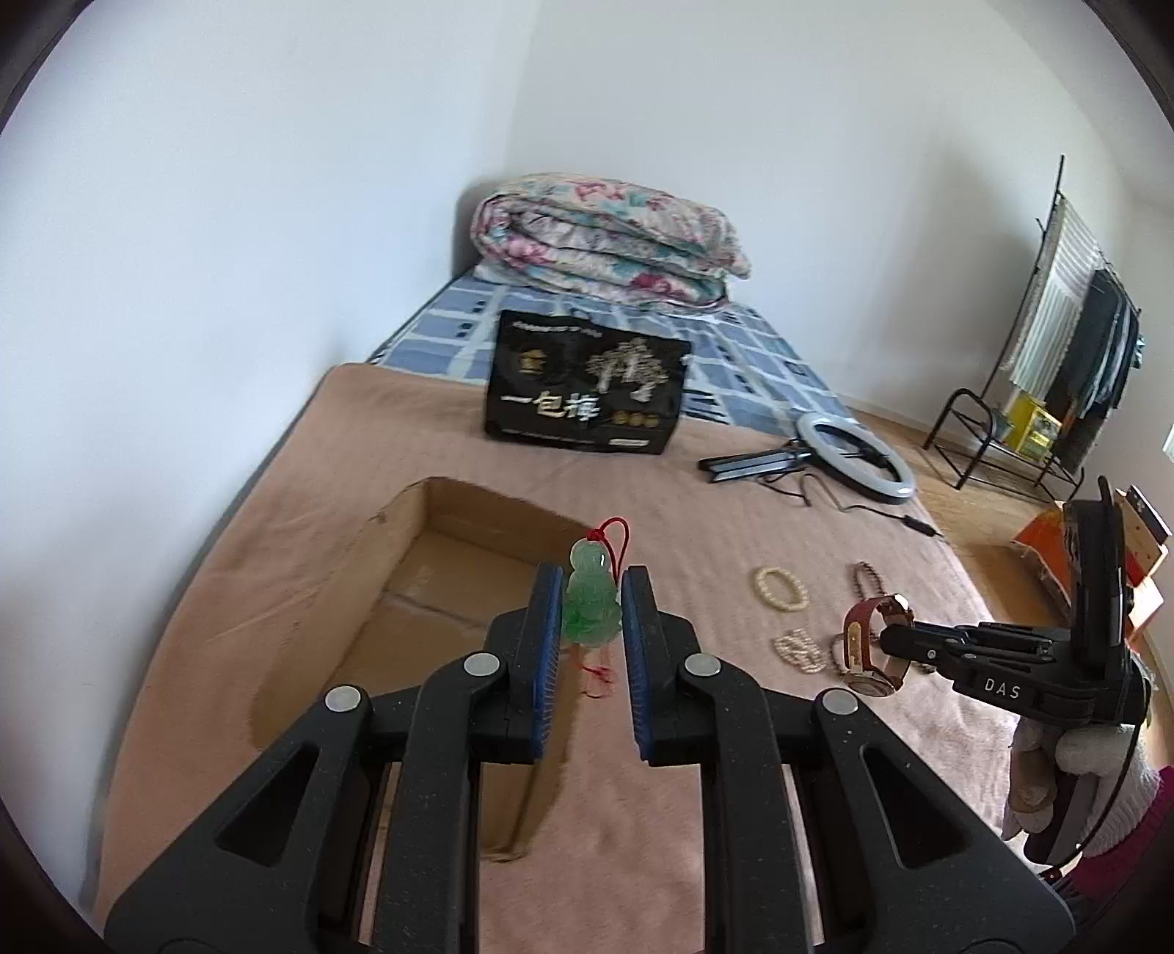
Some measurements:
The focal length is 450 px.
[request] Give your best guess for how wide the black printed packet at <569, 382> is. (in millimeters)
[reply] Roughly 149mm.
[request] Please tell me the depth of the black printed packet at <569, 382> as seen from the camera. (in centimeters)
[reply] Roughly 51.3cm.
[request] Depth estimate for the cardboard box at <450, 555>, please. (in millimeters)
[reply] Roughly 372mm.
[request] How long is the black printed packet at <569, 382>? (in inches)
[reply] Roughly 9.1in.
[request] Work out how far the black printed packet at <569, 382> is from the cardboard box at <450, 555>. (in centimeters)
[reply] Roughly 24.2cm.
